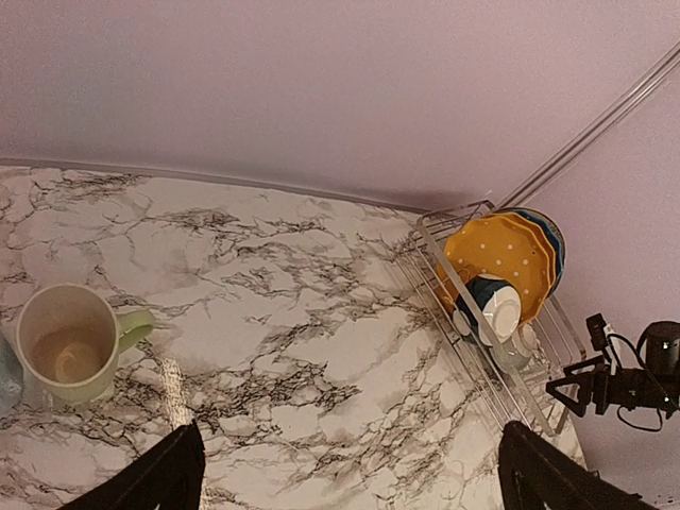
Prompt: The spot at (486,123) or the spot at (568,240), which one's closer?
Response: spot at (486,123)

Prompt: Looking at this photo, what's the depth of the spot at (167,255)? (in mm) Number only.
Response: 386

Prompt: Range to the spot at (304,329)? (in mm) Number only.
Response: 437

